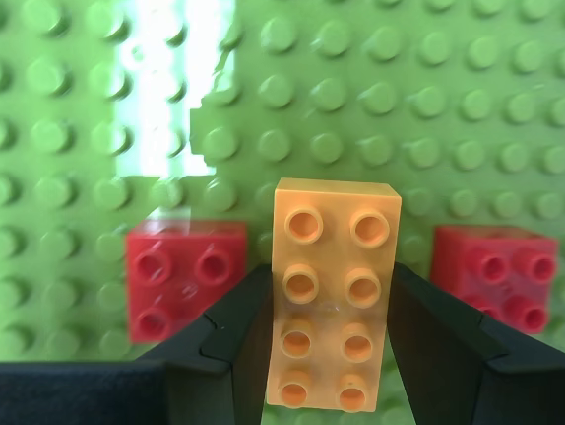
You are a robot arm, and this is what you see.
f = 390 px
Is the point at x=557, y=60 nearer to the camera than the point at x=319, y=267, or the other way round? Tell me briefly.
The point at x=319, y=267, it seems.
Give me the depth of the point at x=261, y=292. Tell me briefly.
The camera is 3.4 inches from the point at x=261, y=292.
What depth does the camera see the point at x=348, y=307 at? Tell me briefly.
The depth is 4.1 inches.
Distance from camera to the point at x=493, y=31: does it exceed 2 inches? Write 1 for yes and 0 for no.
1
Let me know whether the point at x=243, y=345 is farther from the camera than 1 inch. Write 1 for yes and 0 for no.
1
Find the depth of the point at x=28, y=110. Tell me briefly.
I'd say 4.6 inches.
